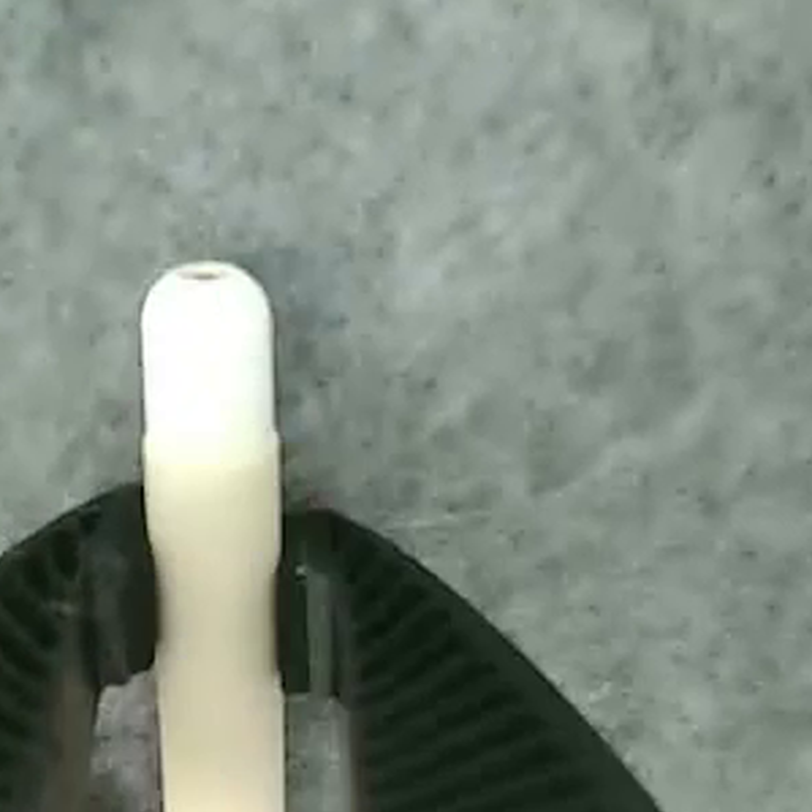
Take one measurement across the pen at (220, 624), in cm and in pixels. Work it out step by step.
Real span ≈ 1.1 cm
Edges: (161, 628), (275, 622)
Apparent span = √((275 - 161)² + (628 - 622)²) = 114 px
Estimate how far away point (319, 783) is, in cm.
13.0
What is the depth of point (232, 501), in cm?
10.9
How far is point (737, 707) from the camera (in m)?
0.133
